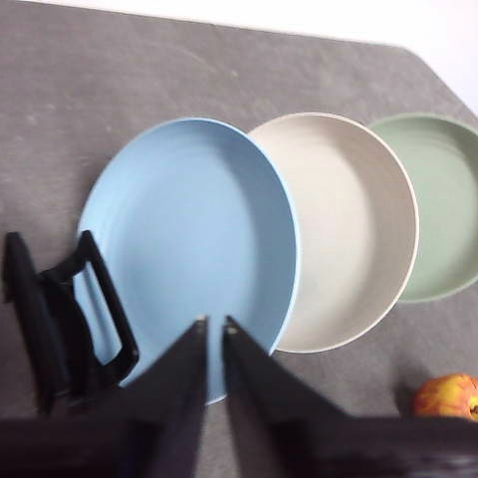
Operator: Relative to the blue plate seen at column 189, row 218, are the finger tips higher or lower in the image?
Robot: lower
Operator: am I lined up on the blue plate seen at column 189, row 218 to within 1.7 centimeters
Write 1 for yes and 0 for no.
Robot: 0
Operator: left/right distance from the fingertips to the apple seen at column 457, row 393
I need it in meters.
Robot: right: 0.213 meters
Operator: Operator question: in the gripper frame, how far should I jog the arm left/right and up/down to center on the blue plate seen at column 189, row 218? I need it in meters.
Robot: left: 0.021 meters, then down: 0.034 meters
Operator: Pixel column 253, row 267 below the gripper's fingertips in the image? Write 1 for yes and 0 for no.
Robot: 0
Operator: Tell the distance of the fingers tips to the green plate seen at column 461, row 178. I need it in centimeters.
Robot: approx. 43.5 centimeters
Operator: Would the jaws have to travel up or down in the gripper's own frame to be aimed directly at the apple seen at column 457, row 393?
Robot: down
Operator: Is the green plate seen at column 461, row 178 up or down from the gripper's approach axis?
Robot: down
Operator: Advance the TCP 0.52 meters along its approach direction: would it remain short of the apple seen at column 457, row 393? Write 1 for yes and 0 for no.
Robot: 0
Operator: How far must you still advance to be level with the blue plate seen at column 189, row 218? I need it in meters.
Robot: approx. 0.222 meters
